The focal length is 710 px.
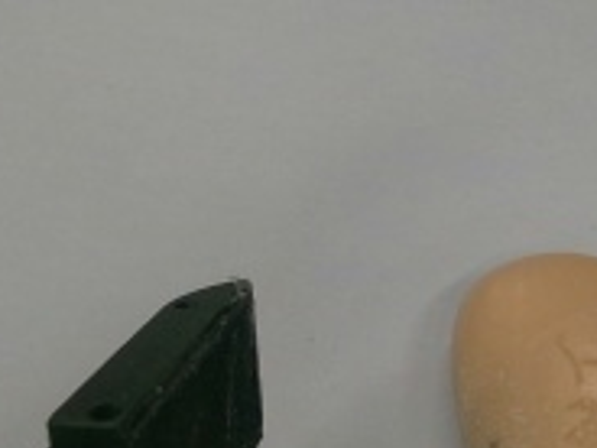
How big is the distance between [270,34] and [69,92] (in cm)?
7.5

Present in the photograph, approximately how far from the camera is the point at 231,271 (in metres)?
0.213

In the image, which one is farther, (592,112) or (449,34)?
(449,34)

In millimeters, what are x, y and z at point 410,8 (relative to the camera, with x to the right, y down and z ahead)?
(45, -84, 280)

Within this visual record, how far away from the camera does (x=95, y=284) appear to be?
21.7cm

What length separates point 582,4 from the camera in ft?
0.885

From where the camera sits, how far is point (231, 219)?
225 millimetres

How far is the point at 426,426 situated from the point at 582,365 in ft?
0.144

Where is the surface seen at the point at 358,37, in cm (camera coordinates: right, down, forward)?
(2.4, -7.0, 27.3)

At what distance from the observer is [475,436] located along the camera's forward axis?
0.493 ft

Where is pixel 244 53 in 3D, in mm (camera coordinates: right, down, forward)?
(-18, -63, 275)

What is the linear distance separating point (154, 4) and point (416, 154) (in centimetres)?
13.3

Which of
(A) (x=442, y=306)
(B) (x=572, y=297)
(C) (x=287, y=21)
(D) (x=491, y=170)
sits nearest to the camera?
(B) (x=572, y=297)

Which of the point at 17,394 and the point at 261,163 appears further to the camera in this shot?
the point at 261,163

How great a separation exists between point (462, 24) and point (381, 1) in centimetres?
3.5

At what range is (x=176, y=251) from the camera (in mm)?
220

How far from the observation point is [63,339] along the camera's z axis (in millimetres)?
207

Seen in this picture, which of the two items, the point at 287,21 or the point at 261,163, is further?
the point at 287,21

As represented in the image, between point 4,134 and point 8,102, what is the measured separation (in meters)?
0.016

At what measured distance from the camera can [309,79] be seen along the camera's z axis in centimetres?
26.1

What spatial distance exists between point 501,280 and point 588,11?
0.149m

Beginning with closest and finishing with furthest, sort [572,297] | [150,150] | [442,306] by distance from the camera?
[572,297] → [442,306] → [150,150]

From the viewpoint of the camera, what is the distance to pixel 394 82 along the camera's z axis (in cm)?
25.5
